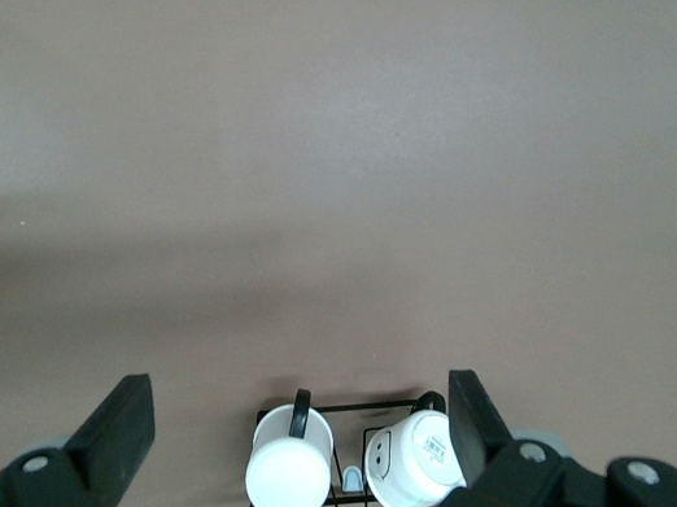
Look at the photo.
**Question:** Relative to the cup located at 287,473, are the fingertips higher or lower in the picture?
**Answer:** higher

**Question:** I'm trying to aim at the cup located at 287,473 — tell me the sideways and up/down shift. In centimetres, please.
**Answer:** 3.5 left / 25.9 down

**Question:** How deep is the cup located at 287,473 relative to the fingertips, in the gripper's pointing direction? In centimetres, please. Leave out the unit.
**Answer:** 31.4

